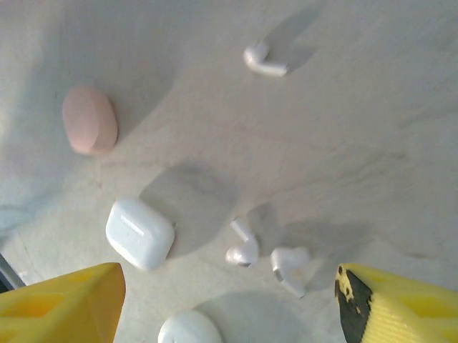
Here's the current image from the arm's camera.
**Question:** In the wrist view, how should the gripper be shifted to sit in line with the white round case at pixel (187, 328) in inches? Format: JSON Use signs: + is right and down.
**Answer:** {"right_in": -1.1, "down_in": 4.3}

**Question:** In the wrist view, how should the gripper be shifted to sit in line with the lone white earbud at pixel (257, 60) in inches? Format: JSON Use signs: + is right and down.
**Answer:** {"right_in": 0.7, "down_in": -2.3}

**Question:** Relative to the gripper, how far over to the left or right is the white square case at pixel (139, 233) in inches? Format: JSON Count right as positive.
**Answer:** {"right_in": -2.6}

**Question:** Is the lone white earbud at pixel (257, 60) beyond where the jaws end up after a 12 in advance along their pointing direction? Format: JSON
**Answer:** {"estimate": false}

